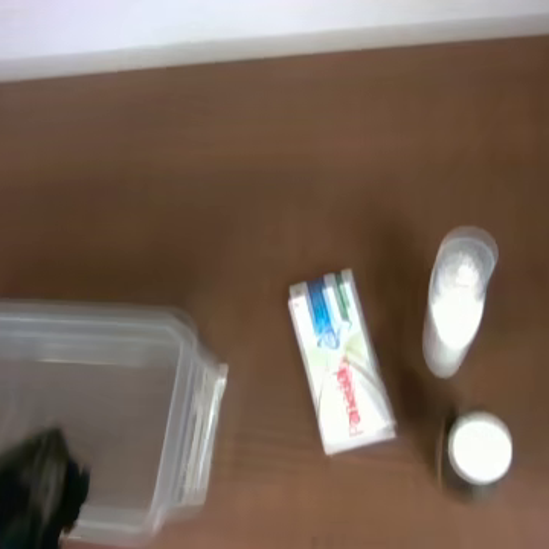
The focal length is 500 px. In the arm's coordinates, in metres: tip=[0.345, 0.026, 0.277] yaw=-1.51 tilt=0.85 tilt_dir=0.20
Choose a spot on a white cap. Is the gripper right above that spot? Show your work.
White cap: at (481, 441)
Where the gripper would land: (369, 478)
Error right in the picture: about 0.061 m
Error up in the picture: about 0.015 m
Picture right, in the arm's axes = (cos(yaw), sin(yaw)) = (cos(-1.51), sin(-1.51)) = (0.061, -0.998)
Picture up, in the arm's axes = (-sin(yaw), cos(yaw)) = (0.998, 0.061)
Move = error right * picture right + error up * picture up = 0.061 * (0.061, -0.998) + 0.015 * (0.998, 0.061) = (0.019, -0.060) m
Goal = tip + move = (0.345, 0.026) + (0.019, -0.060) = (0.364, -0.034) m
Length of the move = sqrt(0.019^2 + (-0.060)^2) = 0.063 m
Lined up (within 0.02 m)? 0.063 >= 0.02, so no
